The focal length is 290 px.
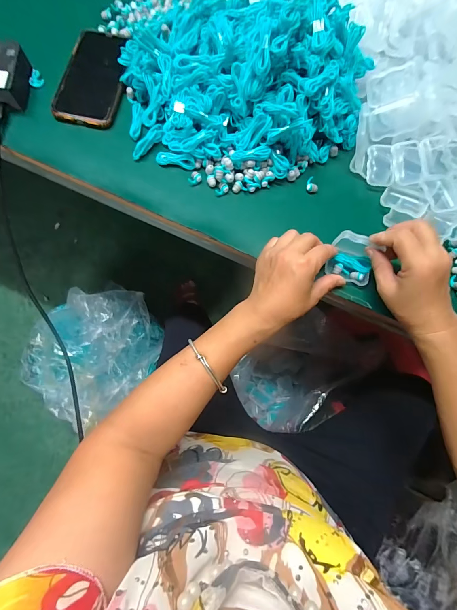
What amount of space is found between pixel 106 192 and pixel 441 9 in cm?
53.9

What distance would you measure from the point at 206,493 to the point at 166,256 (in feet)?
3.632

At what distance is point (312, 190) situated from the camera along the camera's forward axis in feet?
1.280

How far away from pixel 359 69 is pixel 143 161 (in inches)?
12.24

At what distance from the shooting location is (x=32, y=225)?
110.2 cm

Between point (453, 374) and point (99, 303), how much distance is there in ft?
2.201

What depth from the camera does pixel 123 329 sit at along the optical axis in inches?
28.47

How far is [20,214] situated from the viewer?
1.119 metres

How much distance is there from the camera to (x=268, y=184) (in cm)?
39.0

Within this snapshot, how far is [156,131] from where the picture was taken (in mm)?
381

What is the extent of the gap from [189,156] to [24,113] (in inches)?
9.12

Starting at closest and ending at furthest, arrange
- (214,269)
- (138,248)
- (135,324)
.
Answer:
(135,324) < (214,269) < (138,248)

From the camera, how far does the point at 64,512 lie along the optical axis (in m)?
0.203

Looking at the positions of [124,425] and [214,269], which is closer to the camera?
[124,425]

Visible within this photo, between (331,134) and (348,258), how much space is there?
0.173 meters

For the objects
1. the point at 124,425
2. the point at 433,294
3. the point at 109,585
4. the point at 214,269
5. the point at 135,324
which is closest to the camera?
the point at 109,585

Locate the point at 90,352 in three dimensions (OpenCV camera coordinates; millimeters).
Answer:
(-336, 116, 710)

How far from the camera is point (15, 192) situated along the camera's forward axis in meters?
1.127

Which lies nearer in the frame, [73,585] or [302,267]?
[73,585]

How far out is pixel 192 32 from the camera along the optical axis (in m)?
0.365

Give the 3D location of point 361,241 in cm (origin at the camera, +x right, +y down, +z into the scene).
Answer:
(15.2, -7.3, 33.3)

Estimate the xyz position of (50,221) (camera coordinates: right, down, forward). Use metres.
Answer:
(-0.688, -0.323, 1.122)

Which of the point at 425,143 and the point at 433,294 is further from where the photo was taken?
the point at 425,143
